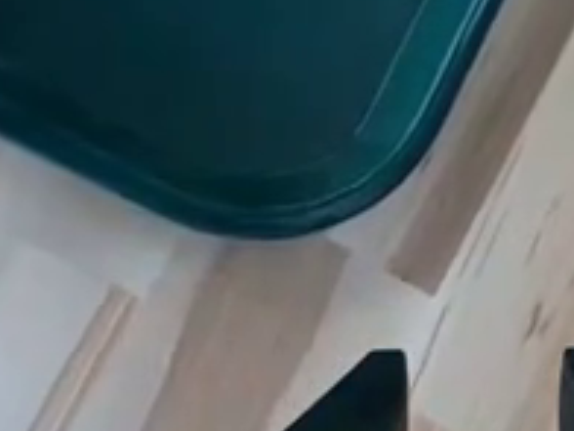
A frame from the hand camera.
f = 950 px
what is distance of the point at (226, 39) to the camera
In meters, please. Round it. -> approx. 0.33 meters
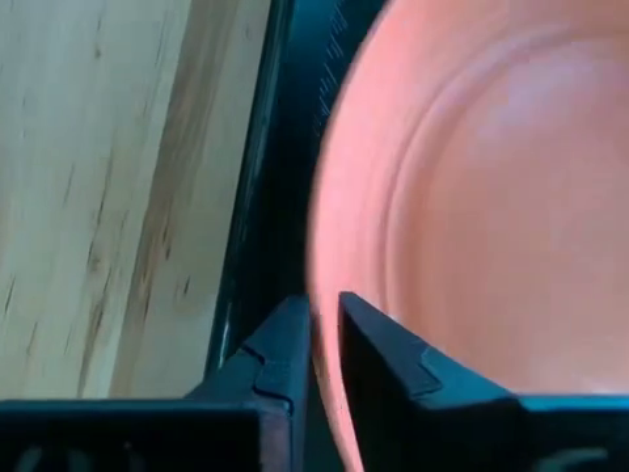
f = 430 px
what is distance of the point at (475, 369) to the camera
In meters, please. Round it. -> approx. 0.15 meters
